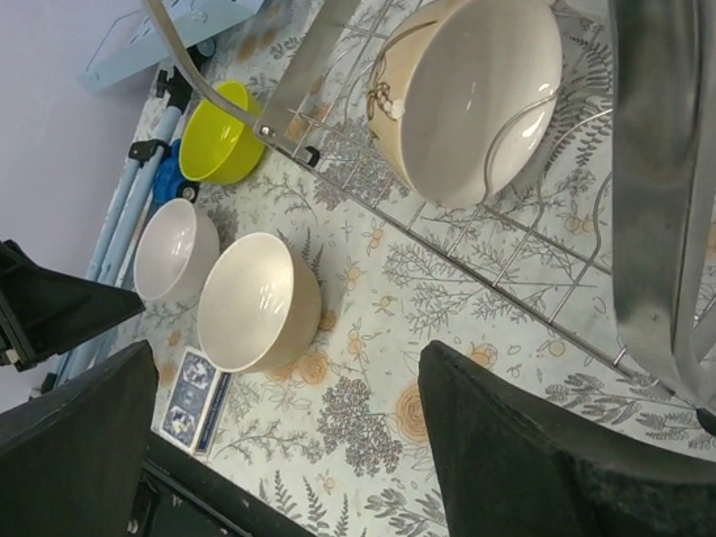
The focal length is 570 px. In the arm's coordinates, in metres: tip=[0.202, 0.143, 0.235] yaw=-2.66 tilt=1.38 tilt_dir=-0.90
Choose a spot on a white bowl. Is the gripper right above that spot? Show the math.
White bowl: pixel (258, 301)
Spot straight below the gripper: (602, 439)
Gap right in the image ≈ -0.255 m
Gap up in the image ≈ 0.148 m
Image right, in the arm's axes = (cos(yaw), sin(yaw)) = (cos(-2.66), sin(-2.66)) = (-0.886, -0.463)
Image up, in the arm's axes = (-sin(yaw), cos(yaw)) = (0.463, -0.886)
Move = gap right × image right + gap up × image up = -0.255 × (-0.886, -0.463) + 0.148 × (0.463, -0.886) = (0.294, -0.013) m
New position = tip + move = (0.202, 0.143) + (0.294, -0.013) = (0.496, 0.130) m
Distance to move = √(0.294² + (-0.013)²) = 0.294 m
Lined up (within 0.02 m)? 0.294 ≥ 0.02, so no
